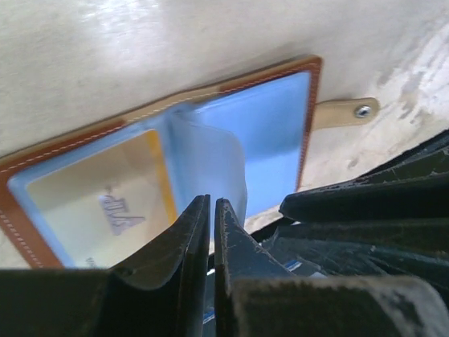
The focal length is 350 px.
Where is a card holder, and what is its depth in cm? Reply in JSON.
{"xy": [82, 195], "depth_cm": 14.8}
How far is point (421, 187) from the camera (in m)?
0.134
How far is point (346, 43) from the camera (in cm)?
19.4
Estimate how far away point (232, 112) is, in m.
0.160
